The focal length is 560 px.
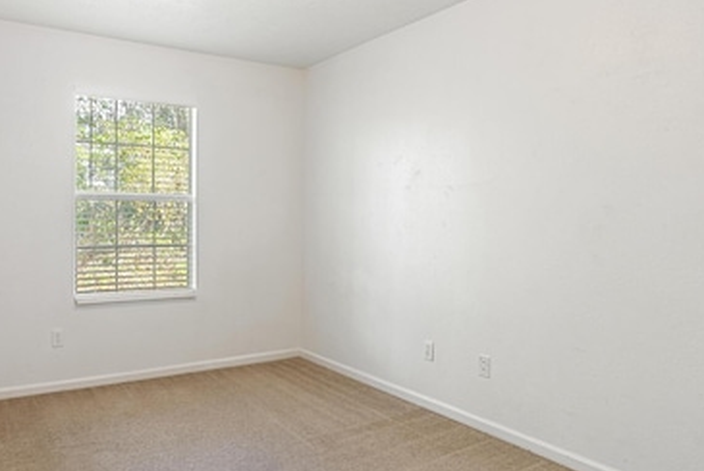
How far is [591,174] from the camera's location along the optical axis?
2.95 metres

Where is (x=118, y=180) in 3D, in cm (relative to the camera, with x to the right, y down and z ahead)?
(-179, -42, 400)

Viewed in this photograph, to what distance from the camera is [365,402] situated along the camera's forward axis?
3822 millimetres

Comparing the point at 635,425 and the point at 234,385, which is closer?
the point at 635,425

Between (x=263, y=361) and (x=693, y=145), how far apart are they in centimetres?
336

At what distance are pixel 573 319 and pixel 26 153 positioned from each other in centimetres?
352

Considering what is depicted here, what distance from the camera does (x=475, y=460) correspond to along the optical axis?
302 centimetres

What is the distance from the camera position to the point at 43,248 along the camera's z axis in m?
3.63

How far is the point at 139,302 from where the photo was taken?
4058 millimetres

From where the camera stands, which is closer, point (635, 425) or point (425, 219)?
point (635, 425)

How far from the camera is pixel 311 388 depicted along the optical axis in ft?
13.3

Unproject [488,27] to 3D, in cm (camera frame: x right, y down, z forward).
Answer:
(77, -122, 339)

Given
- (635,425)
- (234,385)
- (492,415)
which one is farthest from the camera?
(234,385)

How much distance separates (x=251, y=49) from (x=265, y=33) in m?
0.38

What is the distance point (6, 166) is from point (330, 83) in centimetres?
257

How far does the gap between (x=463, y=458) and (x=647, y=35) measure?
86.9 inches

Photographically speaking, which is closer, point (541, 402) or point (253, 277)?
point (541, 402)

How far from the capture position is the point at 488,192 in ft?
11.2

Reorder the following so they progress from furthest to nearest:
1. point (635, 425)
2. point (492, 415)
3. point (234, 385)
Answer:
point (234, 385) → point (492, 415) → point (635, 425)

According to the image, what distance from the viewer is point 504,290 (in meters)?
3.33

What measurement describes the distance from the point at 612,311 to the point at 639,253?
0.30m

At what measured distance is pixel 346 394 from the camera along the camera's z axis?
13.0ft

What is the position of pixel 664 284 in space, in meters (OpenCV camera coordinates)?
(1.34, 0.21, 2.70)
